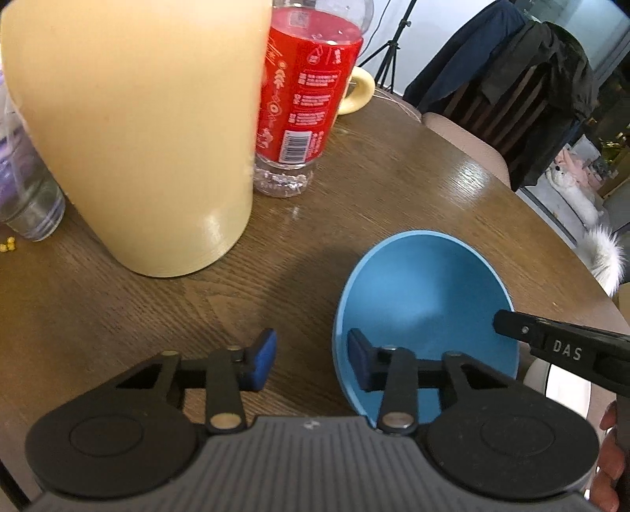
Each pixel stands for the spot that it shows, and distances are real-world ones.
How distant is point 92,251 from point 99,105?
0.185 meters

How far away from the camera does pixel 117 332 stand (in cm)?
19.1

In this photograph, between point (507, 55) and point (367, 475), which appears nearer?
point (367, 475)

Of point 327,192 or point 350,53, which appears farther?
point 327,192

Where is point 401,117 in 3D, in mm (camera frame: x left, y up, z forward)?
(-125, 206, 367)

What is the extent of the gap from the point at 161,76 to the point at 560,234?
2.482 m

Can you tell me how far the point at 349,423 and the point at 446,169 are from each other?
0.366 m

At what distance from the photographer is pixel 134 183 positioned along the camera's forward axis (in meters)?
0.121

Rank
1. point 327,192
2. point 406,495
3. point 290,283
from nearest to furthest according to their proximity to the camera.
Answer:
point 406,495, point 290,283, point 327,192

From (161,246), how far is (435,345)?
0.712 feet

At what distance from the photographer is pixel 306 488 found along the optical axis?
4.0 centimetres

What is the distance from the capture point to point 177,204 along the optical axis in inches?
5.90

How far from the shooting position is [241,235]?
246 millimetres

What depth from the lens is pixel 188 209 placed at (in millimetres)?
159

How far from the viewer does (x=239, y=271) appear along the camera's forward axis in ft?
0.766

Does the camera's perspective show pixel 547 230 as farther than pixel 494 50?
No

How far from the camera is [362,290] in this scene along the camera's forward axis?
0.679 feet

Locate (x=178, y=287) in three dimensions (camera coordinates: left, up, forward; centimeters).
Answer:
(10.6, -1.9, 21.7)

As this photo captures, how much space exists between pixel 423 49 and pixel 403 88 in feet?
0.886

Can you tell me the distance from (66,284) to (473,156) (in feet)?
3.321

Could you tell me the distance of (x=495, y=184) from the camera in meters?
0.364

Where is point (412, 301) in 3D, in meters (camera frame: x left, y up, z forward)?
(-0.079, -0.030, 0.222)

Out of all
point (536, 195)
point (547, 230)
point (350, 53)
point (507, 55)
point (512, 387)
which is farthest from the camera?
point (536, 195)
